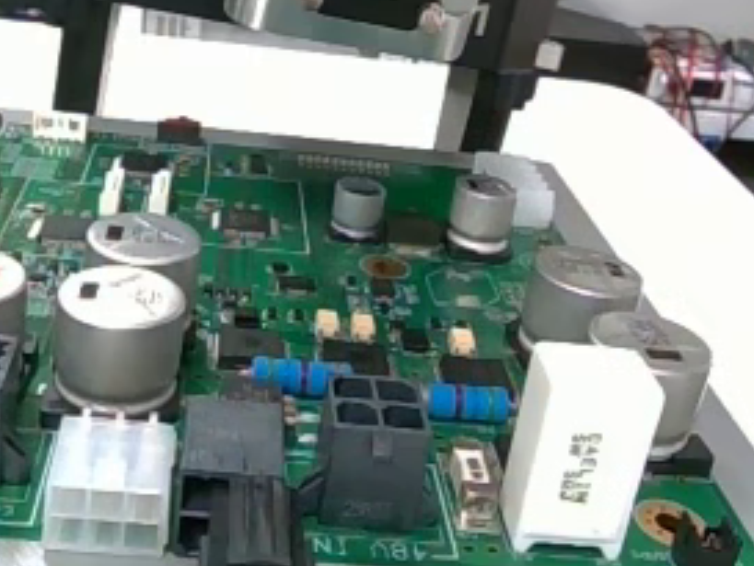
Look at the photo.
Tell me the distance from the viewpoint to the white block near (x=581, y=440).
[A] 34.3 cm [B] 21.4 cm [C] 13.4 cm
C
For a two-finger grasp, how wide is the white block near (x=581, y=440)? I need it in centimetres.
1.6 cm
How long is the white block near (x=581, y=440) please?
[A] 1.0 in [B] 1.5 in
A
